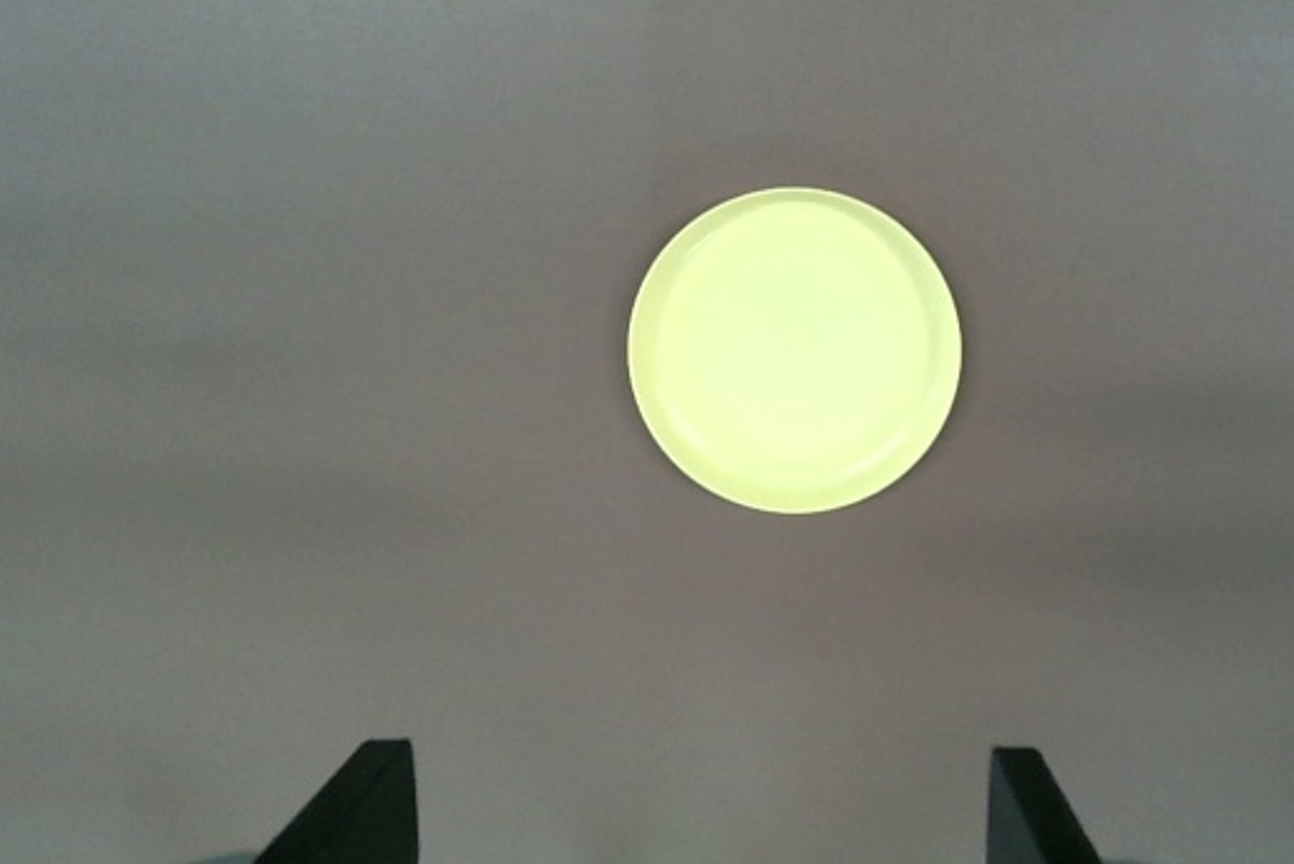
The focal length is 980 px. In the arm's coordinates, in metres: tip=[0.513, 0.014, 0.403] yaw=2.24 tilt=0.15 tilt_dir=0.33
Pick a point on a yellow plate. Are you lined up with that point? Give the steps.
Yellow plate: at (796, 331)
Where the gripper would land: (786, 340)
Error right in the picture ≈ 0.006 m
Error up in the picture ≈ 0.006 m
Picture right, in the arm's axes = (cos(yaw), sin(yaw)) = (cos(2.24), sin(2.24)) = (-0.620, 0.784)
Picture up, in the arm's axes = (-sin(yaw), cos(yaw)) = (-0.784, -0.620)
Move = error right * picture right + error up * picture up = 0.006 * (-0.620, 0.784) + 0.006 * (-0.784, -0.620) = (-0.008, 0.001) m
Target = tip + move = (0.513, 0.014) + (-0.008, 0.001) = (0.505, 0.015) m
Length of the move = sqrt((-0.008)^2 + 0.001^2) = 0.008 m
Lined up (within 0.02 m)? 0.008 < 0.02, so yes
